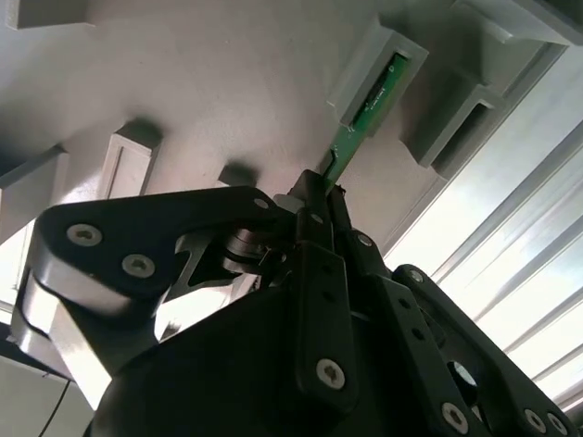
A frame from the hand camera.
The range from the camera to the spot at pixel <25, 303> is 7.7 cm.
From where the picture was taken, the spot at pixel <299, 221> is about 11.6 cm away.
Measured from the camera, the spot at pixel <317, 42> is 14.0 cm away.
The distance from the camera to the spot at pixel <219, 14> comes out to 13.6 cm.
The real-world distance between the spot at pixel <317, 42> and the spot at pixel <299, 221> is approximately 7.3 cm.
